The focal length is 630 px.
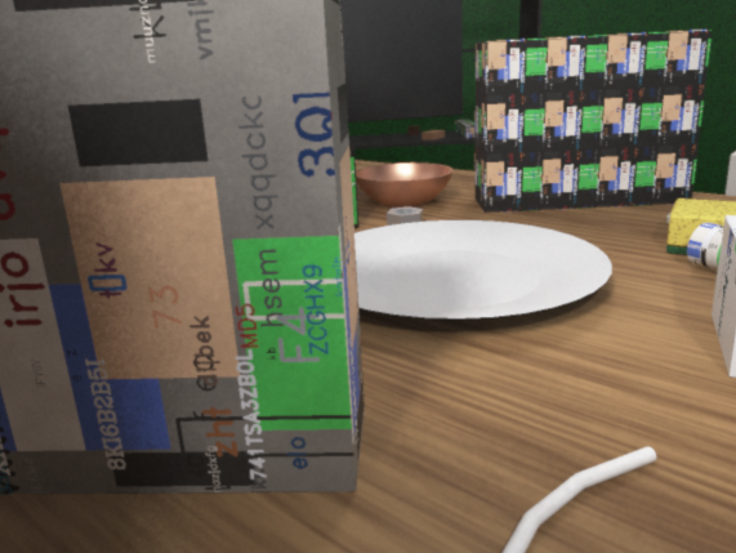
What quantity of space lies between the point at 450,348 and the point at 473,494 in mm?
127

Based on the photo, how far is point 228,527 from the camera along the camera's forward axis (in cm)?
23.7

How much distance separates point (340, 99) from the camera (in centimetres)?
23.7

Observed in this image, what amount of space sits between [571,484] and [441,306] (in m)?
0.188

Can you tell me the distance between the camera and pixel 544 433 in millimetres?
284

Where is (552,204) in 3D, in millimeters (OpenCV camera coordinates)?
(191, -75, 655)

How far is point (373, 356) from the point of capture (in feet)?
1.191

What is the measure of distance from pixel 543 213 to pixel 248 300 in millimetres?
482

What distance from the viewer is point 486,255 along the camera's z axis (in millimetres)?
513

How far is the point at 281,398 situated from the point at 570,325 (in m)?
0.218

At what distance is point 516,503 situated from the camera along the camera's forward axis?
0.242 metres

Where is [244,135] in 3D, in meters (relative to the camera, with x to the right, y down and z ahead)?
(-0.041, -0.046, 0.206)

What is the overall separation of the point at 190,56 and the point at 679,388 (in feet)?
0.888

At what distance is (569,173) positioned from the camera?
25.37 inches

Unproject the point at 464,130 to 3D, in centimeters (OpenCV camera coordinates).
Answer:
(31.1, -47.0, 203.1)

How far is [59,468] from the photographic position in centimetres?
25.5

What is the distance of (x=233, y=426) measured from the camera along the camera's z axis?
0.244 m

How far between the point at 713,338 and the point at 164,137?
0.318 metres
